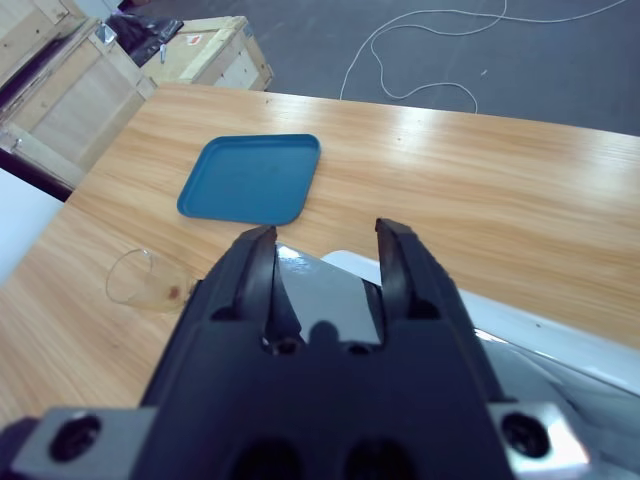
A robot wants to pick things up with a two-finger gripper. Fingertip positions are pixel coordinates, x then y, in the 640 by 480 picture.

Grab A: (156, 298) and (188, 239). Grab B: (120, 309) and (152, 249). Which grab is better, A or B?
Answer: B

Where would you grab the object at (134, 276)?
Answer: [[128, 313], [162, 251]]

